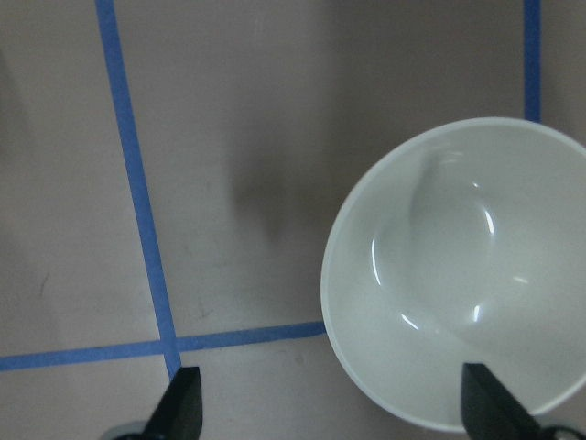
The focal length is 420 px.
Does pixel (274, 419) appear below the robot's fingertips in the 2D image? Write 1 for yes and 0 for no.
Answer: 1
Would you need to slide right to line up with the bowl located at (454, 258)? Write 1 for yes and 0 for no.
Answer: 1
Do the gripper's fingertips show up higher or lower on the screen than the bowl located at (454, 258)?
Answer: lower
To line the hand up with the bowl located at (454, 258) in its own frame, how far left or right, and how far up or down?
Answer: 8.6 centimetres right / 2.2 centimetres up
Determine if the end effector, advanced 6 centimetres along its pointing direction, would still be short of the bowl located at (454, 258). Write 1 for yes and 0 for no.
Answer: 1
